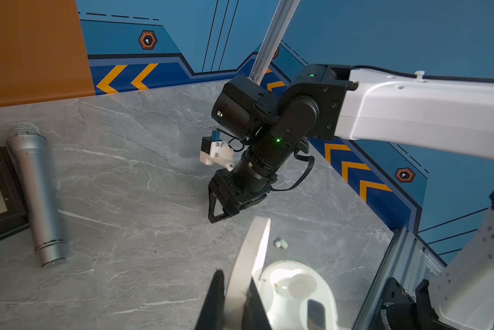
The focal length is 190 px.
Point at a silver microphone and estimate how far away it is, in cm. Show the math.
Position in the image: (36, 192)
Endpoints: (21, 123), (58, 259)
Size in the image = sqrt((58 - 21)**2 + (259 - 123)**2) = 141 px
Physical size ~ 22.6 cm
Depth = focal length * physical size / size in the image = 190 * 22.6 / 141 = 30.5 cm
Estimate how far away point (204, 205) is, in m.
0.414
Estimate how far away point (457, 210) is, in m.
0.514
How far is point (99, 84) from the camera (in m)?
0.486
